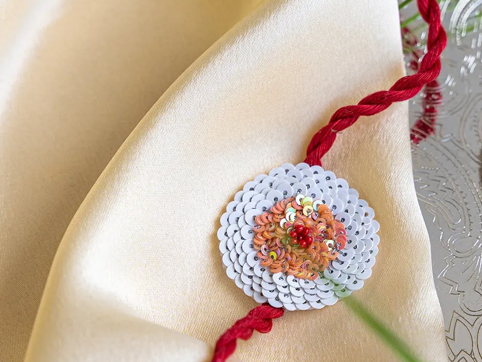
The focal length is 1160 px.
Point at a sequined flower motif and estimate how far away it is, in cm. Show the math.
Location: (297, 238)
Edge pixels: (217, 233), (377, 242)
Size in pixels = √((377 - 217)² + (242 - 233)²) = 160 px
Real size ≈ 4.5 cm
Depth = focal length · real size / size in pixels = 1160 · 4.5 / 160 = 32.6 cm
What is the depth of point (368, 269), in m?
0.325
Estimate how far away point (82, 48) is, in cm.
36.8
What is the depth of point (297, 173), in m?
0.334
